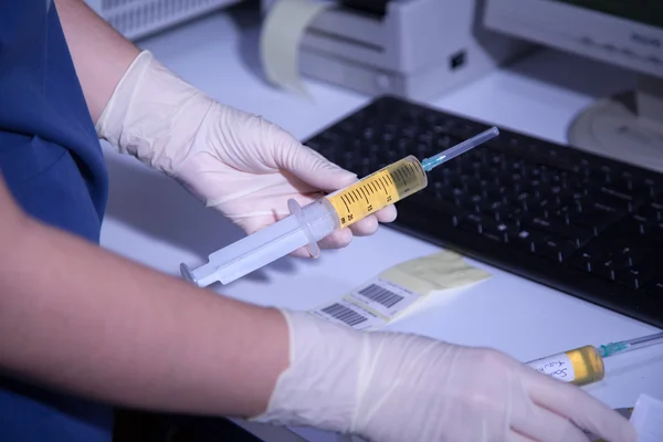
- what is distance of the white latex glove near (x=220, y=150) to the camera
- Along the camera's viewing axis, the white latex glove near (x=220, y=150) is 0.806 metres out.
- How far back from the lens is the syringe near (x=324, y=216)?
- The camera is separated from the syringe near (x=324, y=216) by 0.741 metres.
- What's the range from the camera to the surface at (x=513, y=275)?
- The distance from the camera to the surface at (x=513, y=275) is 0.794 metres.
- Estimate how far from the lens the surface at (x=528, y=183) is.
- The range from the camera to the surface at (x=528, y=183) is 0.839 metres.
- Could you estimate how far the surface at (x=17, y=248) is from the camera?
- The surface at (x=17, y=248) has a depth from the camera of 0.583 metres.
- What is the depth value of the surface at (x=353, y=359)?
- The depth of the surface at (x=353, y=359) is 0.651 metres.
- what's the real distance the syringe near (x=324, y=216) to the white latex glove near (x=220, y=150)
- The segment joining the syringe near (x=324, y=216) and the white latex glove near (x=220, y=150) has a length of 0.100 metres.
